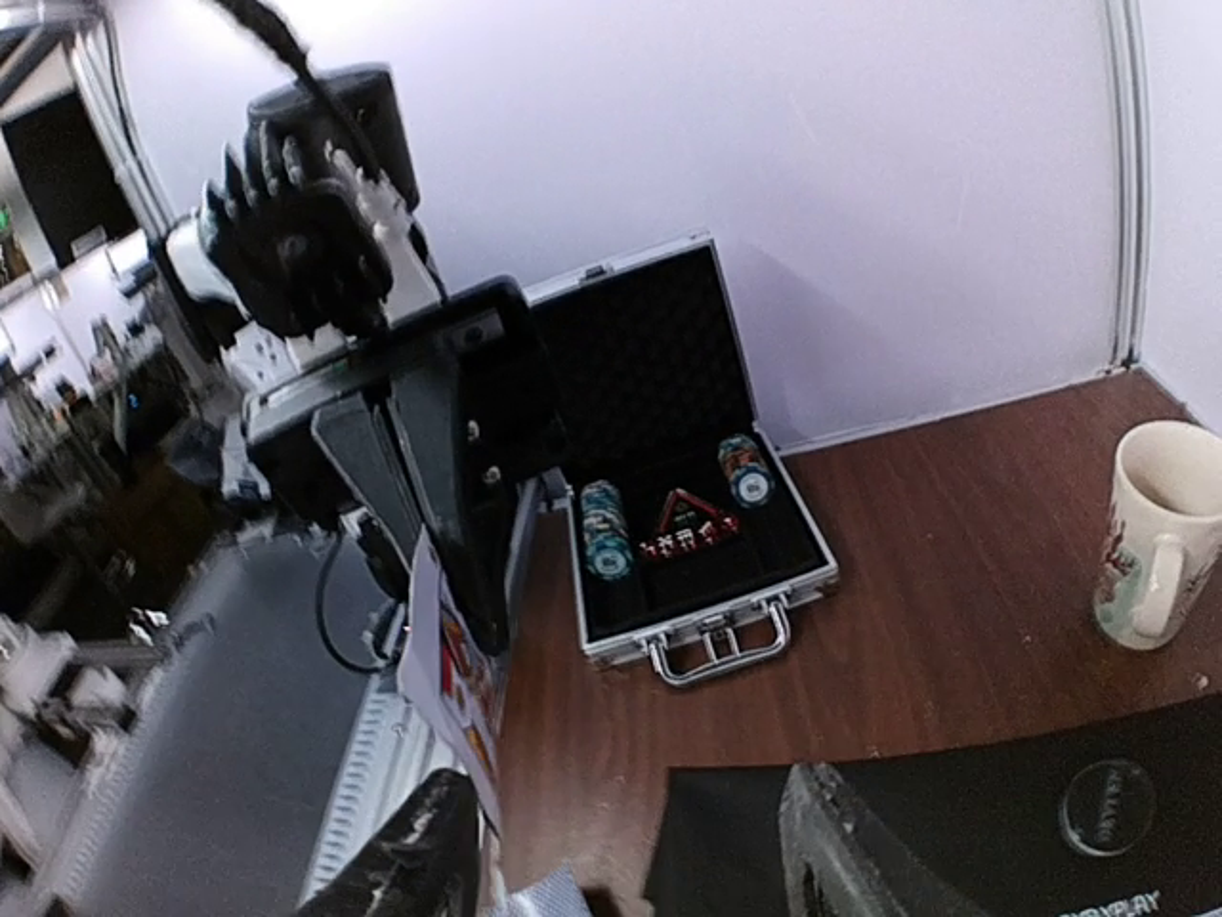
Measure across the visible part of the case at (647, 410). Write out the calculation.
Real size ~ 33.7 cm
Opposite edges: (601, 264), (730, 672)
Size in the image = sqrt((730 - 601)**2 + (672 - 264)**2) = 428 px
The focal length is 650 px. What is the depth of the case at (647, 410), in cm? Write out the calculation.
Depth = focal length * real size / size in the image = 650 * 33.7 / 428 = 51.2 cm
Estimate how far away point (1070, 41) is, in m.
0.427
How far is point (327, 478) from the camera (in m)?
0.190
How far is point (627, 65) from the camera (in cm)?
49.3
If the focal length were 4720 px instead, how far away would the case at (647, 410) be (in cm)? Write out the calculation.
Depth = focal length * real size / size in the image = 4720 * 33.7 / 428 = 371.6 cm
